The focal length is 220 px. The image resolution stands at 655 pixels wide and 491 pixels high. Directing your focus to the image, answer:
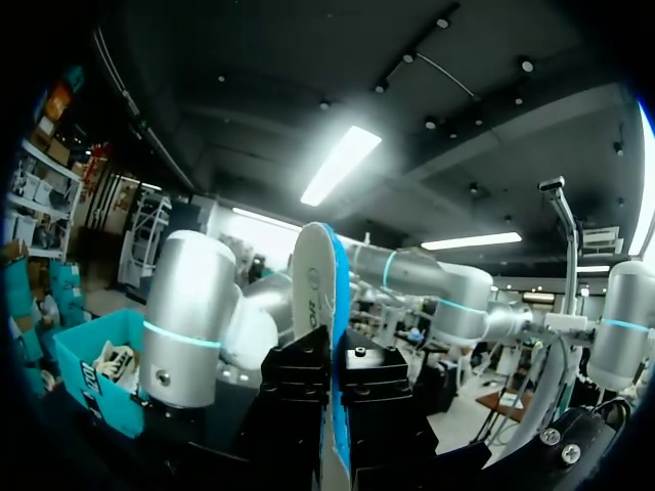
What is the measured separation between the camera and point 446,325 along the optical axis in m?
0.416

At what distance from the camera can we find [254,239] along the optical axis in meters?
4.847

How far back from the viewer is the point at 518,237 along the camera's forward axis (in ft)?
8.359

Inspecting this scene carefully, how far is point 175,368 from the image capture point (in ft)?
0.452

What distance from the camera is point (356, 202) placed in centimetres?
374.4

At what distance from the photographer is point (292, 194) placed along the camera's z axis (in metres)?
4.373

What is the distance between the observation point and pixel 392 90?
1584mm

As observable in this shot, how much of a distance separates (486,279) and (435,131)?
2178 millimetres

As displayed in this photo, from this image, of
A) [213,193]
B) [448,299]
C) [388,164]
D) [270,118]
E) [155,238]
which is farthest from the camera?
[213,193]

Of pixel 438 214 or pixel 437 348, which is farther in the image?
pixel 438 214

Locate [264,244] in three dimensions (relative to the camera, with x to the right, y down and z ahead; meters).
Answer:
(-1.597, -0.140, 4.886)

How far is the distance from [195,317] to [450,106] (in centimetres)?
235.0

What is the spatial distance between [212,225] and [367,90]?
450.0cm

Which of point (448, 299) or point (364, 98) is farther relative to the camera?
point (364, 98)

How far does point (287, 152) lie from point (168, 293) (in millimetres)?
3281

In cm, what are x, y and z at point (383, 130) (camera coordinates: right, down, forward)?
(57.6, -138.4, 216.4)

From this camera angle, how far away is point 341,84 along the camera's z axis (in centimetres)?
165.7

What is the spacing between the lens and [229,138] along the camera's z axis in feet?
9.288

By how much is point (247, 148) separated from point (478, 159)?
336.7 centimetres

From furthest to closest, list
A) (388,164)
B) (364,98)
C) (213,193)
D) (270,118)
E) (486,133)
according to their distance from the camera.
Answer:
(213,193) > (388,164) > (270,118) > (364,98) > (486,133)

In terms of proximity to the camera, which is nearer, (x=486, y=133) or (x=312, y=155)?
(x=486, y=133)

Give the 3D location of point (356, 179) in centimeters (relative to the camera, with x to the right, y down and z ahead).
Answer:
(37.8, -114.3, 332.1)

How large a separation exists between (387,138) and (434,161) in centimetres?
62.8
